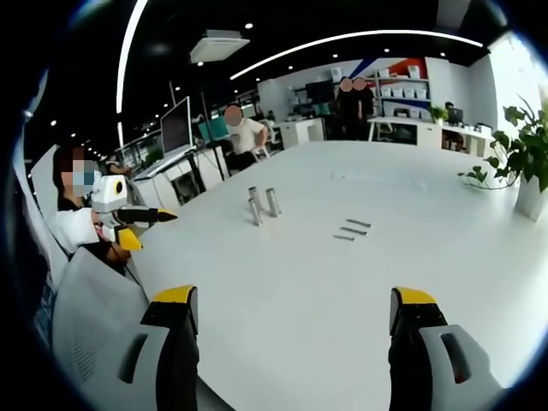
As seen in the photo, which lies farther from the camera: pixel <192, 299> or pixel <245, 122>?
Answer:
Pixel <245, 122>
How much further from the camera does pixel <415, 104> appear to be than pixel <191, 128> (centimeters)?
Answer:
255.8 centimetres
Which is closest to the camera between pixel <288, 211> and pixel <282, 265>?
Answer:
Pixel <282, 265>
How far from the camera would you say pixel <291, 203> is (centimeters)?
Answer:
45.6 centimetres
